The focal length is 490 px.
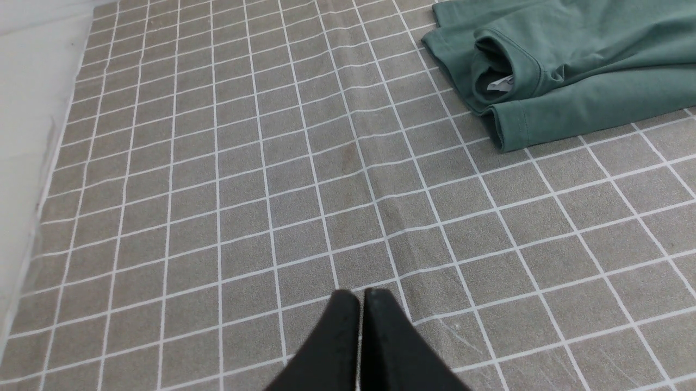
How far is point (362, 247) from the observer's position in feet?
1.32

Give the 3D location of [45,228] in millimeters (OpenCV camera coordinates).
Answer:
(-296, 27, 479)

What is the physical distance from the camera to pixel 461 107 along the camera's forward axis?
48.2 cm

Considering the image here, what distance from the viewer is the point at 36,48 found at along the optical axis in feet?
2.34

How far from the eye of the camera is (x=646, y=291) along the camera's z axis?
339mm

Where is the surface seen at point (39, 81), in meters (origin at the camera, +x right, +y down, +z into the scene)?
(-0.414, -0.160, 0.655)

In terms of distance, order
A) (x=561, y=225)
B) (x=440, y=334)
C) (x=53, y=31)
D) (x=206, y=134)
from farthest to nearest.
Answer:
(x=53, y=31), (x=206, y=134), (x=561, y=225), (x=440, y=334)

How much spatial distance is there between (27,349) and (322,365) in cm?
42.0

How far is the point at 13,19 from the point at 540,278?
0.86m

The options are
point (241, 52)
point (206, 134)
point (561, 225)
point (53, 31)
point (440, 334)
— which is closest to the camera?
point (440, 334)

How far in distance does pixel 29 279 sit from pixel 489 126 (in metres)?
0.44

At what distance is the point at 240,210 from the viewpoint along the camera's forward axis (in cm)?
45.1

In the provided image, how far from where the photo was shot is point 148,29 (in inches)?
27.01

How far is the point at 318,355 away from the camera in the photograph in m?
0.08

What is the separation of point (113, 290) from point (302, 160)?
0.20 metres

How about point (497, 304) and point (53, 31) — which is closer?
point (497, 304)

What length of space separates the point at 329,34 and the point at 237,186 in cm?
24.3

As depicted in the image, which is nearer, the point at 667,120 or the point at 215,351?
the point at 215,351

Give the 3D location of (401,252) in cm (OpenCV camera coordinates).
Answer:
(4.1, 4.1, 39.2)

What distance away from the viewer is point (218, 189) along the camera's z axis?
18.62 inches

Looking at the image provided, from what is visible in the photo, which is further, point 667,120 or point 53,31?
point 53,31

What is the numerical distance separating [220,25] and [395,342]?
0.66m

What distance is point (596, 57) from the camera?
0.44 m
